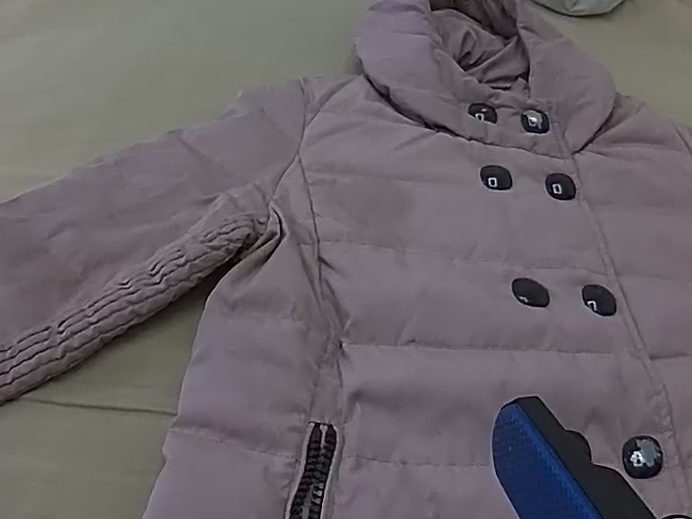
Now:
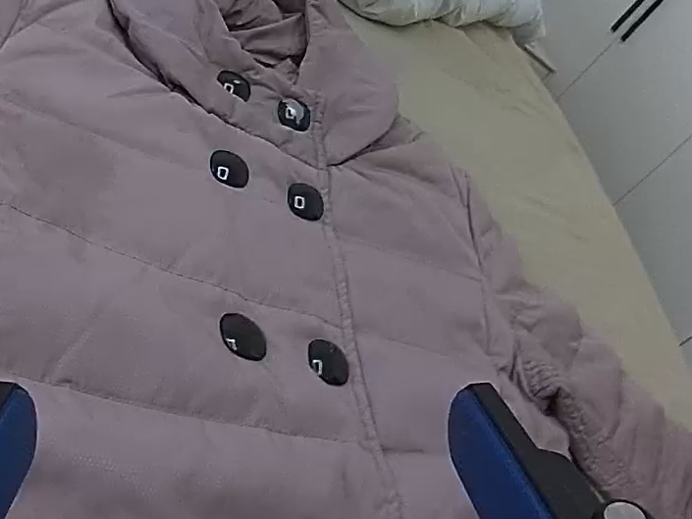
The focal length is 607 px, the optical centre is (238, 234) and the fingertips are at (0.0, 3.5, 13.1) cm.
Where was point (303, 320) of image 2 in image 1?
[574, 273]
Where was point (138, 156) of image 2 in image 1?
[426, 186]
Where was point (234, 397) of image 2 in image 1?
[528, 333]
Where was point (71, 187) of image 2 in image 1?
[384, 219]
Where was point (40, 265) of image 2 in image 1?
[377, 273]
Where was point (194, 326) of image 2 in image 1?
[492, 291]
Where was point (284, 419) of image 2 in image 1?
[568, 343]
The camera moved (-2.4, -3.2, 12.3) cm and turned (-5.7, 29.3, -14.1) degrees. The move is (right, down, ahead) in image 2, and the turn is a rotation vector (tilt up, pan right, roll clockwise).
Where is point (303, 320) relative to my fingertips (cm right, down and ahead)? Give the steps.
In image 1: (574, 273)
Lens distortion: too large to triangulate
Depth ≈ 34.2 cm
Right of the camera = (x − centre x) × depth ÷ focal length = (303 − 238) × 34.2 ÷ 607 = 3.7 cm
Down from the camera = (y − centre y) × depth ÷ focal length = (320 − 234) × 34.2 ÷ 607 = 4.8 cm
Offset = (right, down, depth) − fingertips = (3.7, 4.8, 34.2) − (0.0, 3.5, 13.1) = (3.7, 1.3, 21.1) cm
Between the fingers? no
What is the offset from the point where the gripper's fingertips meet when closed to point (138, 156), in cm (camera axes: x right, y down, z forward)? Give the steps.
In image 1: (426, 186)
Lens distortion: too large to triangulate
Depth ≈ 35.2 cm
Right of the camera = (x − centre x) × depth ÷ focal length = (138 − 238) × 35.2 ÷ 607 = -5.8 cm
Down from the camera = (y − centre y) × depth ÷ focal length = (156 − 234) × 35.2 ÷ 607 = -4.5 cm
Offset = (right, down, depth) − fingertips = (-5.8, -4.5, 35.2) − (0.0, 3.5, 13.1) = (-5.8, -8.0, 22.1) cm
Between the fingers? no
